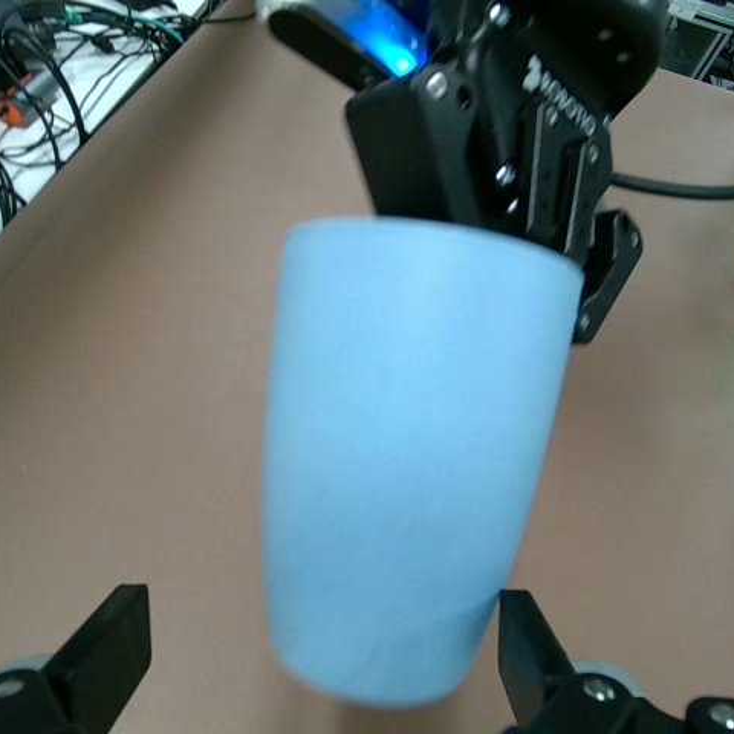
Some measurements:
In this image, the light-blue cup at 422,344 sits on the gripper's right.
